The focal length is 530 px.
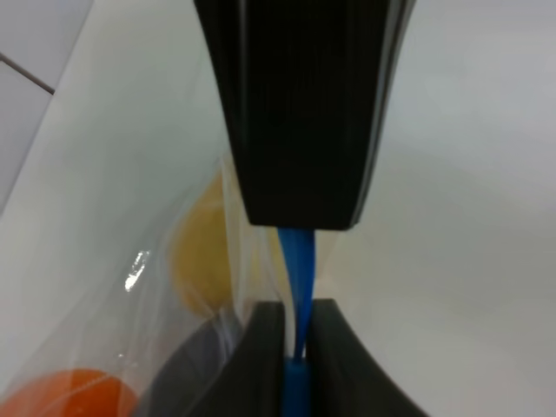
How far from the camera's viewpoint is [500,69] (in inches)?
10.95

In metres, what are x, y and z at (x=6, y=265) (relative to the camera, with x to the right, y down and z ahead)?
(-0.214, 0.041, 0.412)

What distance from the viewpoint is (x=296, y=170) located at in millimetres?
96

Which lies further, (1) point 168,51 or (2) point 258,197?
(1) point 168,51

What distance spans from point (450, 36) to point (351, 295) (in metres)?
0.154

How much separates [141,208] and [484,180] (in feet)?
0.733

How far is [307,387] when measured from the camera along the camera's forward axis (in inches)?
4.40

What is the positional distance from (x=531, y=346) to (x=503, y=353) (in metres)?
0.012

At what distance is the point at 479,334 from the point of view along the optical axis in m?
0.246

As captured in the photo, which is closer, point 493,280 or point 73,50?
point 493,280

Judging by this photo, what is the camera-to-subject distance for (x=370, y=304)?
0.894 feet

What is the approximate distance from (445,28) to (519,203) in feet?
0.366

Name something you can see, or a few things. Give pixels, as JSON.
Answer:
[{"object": "dark eggplant", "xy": [187, 370]}, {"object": "blue zipper strip", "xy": [300, 261]}, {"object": "yellow pear", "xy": [201, 252]}, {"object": "bag", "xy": [166, 296]}]

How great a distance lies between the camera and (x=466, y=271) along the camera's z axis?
0.256m

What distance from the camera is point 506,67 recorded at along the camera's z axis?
0.277m

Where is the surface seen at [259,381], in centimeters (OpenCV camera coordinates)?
(-0.4, 2.8, 8.6)

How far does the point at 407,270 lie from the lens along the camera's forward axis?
26.9 cm

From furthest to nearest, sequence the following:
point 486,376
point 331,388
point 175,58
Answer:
point 175,58, point 486,376, point 331,388
